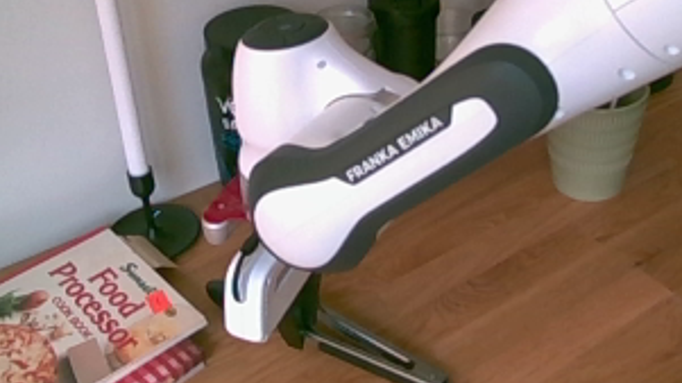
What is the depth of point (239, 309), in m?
0.746
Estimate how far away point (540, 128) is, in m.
0.538
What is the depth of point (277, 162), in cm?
62.0
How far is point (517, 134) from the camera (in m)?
0.534
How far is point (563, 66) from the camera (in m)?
0.524
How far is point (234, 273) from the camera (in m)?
0.720
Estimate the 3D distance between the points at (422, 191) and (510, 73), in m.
0.102
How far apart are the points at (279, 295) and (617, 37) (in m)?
0.404
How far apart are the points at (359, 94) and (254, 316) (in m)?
0.211
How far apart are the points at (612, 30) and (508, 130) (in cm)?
8.3
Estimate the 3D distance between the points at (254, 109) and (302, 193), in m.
0.123
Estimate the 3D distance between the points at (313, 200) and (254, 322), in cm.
19.8
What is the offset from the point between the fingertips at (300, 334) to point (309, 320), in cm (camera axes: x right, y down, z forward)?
0.9, -1.3, 0.4
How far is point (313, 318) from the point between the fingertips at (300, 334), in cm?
2.1
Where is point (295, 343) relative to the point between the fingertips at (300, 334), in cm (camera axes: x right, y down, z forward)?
-0.1, 0.1, -2.7
